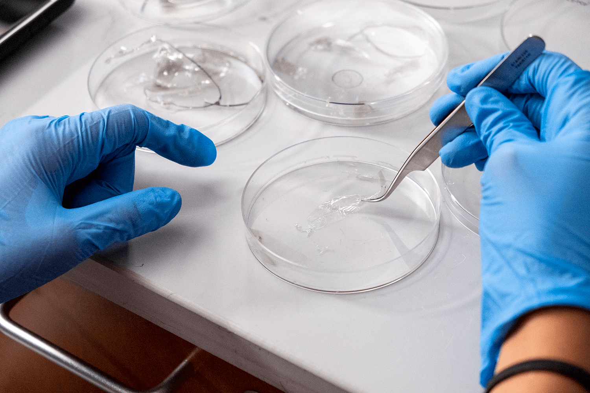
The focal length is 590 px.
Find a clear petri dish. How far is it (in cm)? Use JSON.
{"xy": [336, 214], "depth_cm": 27.9}
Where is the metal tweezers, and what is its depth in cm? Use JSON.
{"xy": [460, 113], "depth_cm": 25.3}
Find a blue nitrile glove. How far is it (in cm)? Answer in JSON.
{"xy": [449, 101], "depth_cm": 27.3}
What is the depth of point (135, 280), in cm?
25.6
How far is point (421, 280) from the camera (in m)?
0.251
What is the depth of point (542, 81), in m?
0.241
